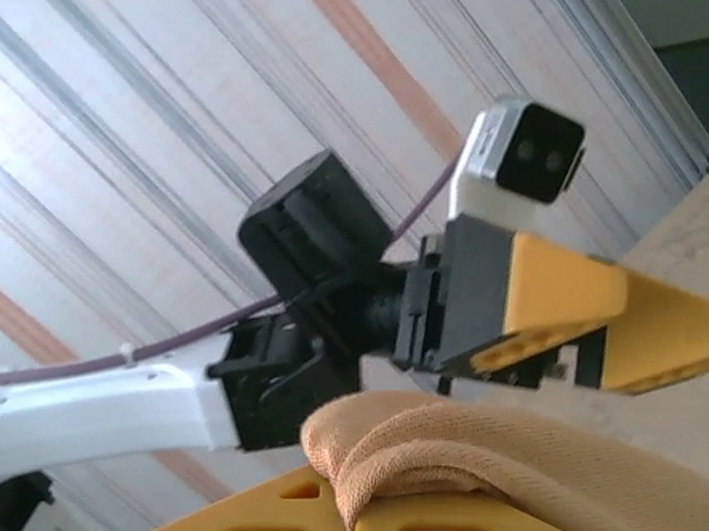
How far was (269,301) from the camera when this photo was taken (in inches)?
15.31

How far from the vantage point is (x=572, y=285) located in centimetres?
20.7

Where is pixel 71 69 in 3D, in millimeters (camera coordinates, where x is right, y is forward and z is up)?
(-311, 686, 216)

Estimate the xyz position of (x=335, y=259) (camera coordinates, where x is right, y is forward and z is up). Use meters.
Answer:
(-0.010, 0.317, 0.003)

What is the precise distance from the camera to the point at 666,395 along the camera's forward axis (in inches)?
22.88

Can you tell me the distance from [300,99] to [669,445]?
0.52 meters

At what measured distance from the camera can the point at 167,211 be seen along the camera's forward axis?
736 mm

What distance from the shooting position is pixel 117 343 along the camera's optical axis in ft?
2.48

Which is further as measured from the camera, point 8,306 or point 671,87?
point 671,87

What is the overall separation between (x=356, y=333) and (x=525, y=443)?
25.8cm

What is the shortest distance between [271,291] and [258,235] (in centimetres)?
45.7

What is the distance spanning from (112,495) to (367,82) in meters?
0.60

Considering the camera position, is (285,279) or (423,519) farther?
(285,279)

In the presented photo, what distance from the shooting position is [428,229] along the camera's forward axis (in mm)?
801

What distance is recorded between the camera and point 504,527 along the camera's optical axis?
71mm

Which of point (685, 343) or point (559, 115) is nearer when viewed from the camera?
point (685, 343)

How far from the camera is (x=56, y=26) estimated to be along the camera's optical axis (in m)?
0.68
